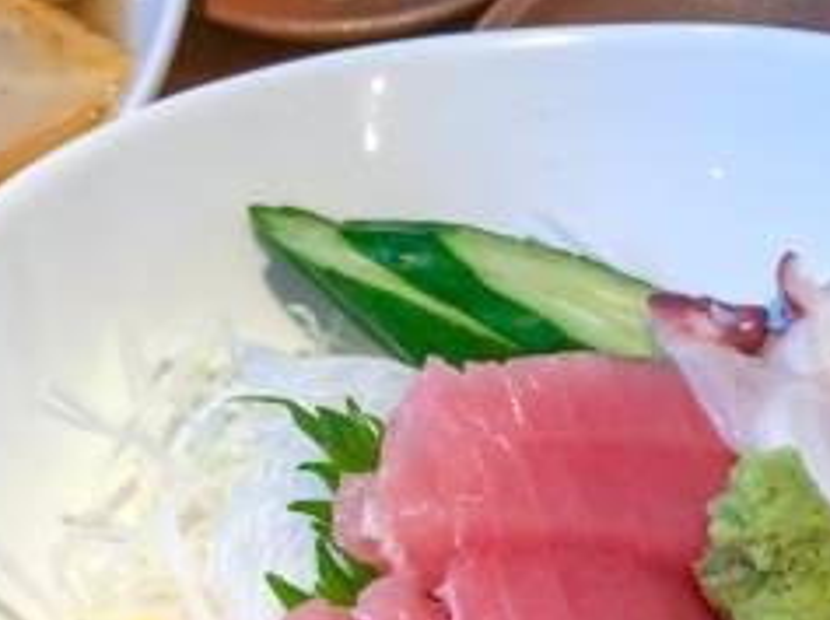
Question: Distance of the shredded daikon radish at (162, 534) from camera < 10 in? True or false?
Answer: false

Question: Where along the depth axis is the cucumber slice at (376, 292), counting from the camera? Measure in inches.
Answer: 17.3 in

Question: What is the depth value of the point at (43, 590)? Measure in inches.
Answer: 16.7 in

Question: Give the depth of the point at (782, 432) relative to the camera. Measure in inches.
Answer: 16.0 in

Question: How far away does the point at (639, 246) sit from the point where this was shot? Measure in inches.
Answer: 18.1 in

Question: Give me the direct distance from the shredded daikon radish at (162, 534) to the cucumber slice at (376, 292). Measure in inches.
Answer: 1.9 in

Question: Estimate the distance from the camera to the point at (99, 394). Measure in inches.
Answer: 17.5 in

